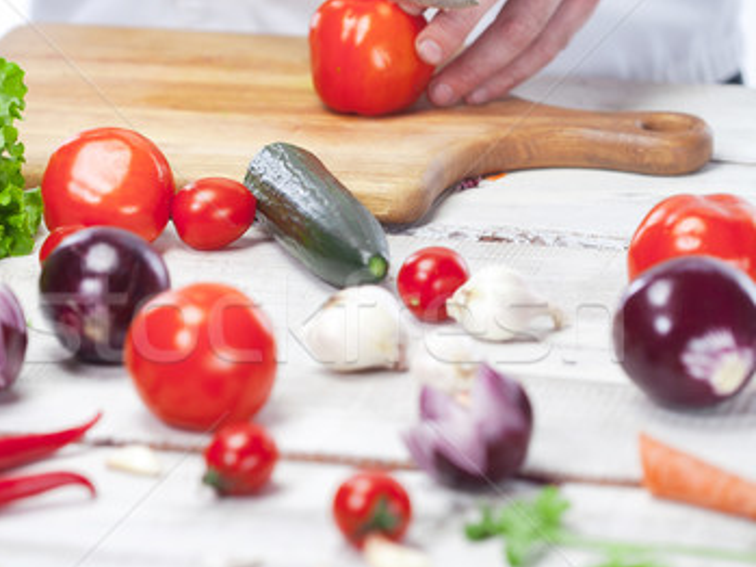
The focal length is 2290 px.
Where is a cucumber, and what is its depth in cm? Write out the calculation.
Position in the image: (317, 217)
Opposite edges: (256, 154), (378, 280)
Span in pixels = √((378 − 256)² + (280 − 154)²) = 175 px
Physical span ≈ 9.4 cm
Depth = focal length × physical span / span in pixels = 2290 × 9.4 / 175 = 123.0 cm
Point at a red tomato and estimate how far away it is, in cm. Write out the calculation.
Position in the image: (202, 355)
Opposite edges: (131, 323), (269, 390)
Span in pixels = √((269 − 131)² + (390 − 323)²) = 153 px
Physical span ≈ 7.1 cm
Depth = focal length × physical span / span in pixels = 2290 × 7.1 / 153 = 106.3 cm
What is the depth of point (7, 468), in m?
1.02
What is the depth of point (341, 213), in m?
1.23
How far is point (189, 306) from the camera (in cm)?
106.2
